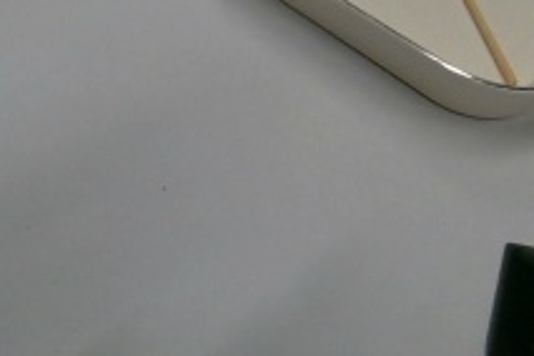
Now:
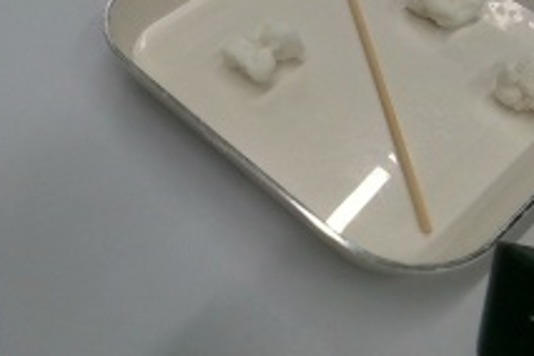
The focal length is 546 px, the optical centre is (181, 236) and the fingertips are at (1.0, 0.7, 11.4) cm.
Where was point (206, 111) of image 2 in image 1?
out of view
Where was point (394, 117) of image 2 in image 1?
[472, 2]
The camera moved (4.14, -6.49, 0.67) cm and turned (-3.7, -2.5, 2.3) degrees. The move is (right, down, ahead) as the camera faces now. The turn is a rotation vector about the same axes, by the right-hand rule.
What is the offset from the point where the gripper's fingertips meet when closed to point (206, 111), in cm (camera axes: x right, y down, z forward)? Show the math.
In image 1: out of view, so can't triangulate
Estimated depth ≈ 18.9 cm
Right of the camera = (x − centre x) × depth / focal length = (206 − 181) × 18.9 / 546 = 0.9 cm
Down from the camera = (y − centre y) × depth / focal length = (111 − 236) × 18.9 / 546 = -4.3 cm
Offset = (right, down, depth) − fingertips = (0.9, -4.3, 18.9) − (1.0, 0.7, 11.4) = (-0.1, -5.0, 7.5) cm
Between the fingers? no
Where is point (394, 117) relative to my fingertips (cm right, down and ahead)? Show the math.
In image 1: (472, 2)
Lens distortion: small
Corrected for the turn = (472, 2) rotated by (3.7, 2.5, -2.3) degrees = (502, -60)
Disparity in y = -60 − 117 = -177 px
Pixels from centre = -60 − 236 = -296 px
Depth = (focal length × move down − pixels from centre × move ahead) / disparity = (546 × (-6.49) − (-296) × 0.67) / (-177) = (-3543.54 − (-198.32)) / (-177) = -3345.22 / (-177) = 18.9 cm
Right of the camera = (x − centre x) × depth / focal length = (394 − 181) × 18.9 / 546 = 7.4 cm
Down from the camera = (y − centre y) × depth / focal length = (117 − 236) × 18.9 / 546 = -4.1 cm
Offset = (right, down, depth) − fingertips = (7.4, -4.1, 18.9) − (1.0, 0.7, 11.4) = (6.4, -4.8, 7.5) cm
Between the fingers? no
